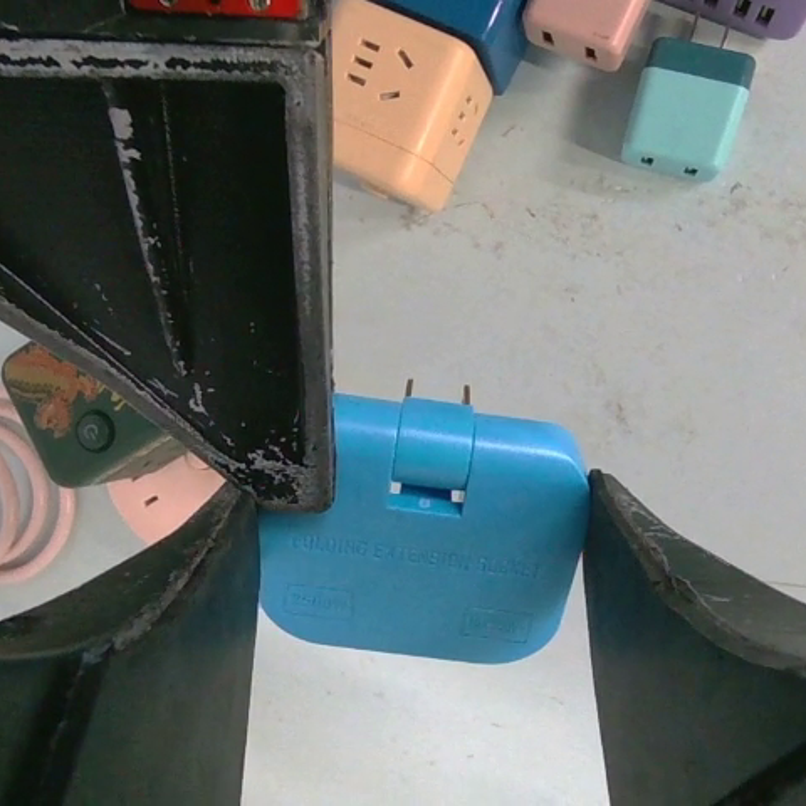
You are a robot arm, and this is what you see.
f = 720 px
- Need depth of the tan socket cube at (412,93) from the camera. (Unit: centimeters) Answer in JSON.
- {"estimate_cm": 25.8}
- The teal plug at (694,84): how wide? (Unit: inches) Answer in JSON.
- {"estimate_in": 1.6}
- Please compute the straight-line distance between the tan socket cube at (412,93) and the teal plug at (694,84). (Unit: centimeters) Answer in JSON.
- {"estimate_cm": 11.0}
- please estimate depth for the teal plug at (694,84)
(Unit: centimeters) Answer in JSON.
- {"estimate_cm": 27.6}
